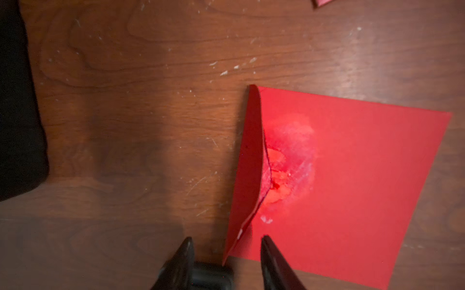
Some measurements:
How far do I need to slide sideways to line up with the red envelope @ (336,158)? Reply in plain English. In the left-right direction, the red envelope @ (336,158) is displaced from the claw by 9.2 cm to the right.
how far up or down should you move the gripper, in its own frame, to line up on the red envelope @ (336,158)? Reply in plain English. Relative to where the jaws point in the wrist view, the red envelope @ (336,158) is 1.9 cm up.
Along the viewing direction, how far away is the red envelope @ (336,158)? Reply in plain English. Relative to the camera, the red envelope @ (336,158) sits at a depth of 13.9 cm.
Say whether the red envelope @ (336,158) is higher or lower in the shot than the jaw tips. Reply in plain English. The red envelope @ (336,158) is higher in the shot.
